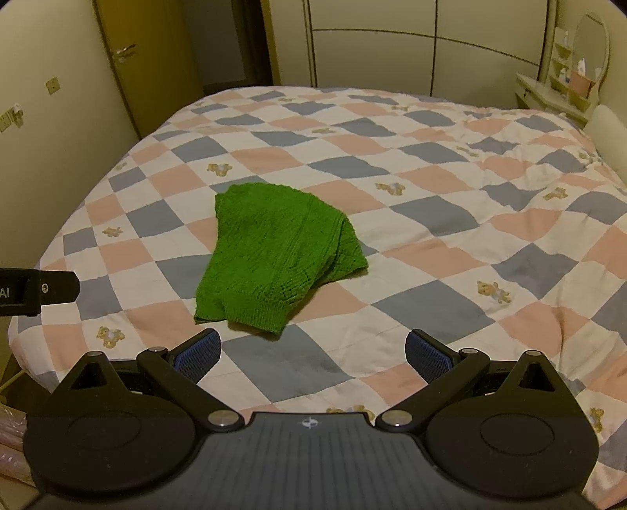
(1) Which one is closer up, the point at (287, 57) or the point at (139, 455)?
A: the point at (287, 57)
B: the point at (139, 455)
Solution: B
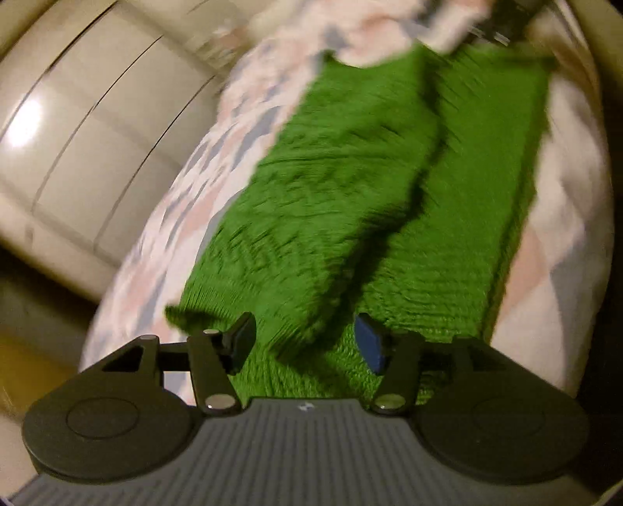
(2) Which one is closer up, the point at (230, 30) or the point at (186, 101)?
A: the point at (186, 101)
B: the point at (230, 30)
Solution: B
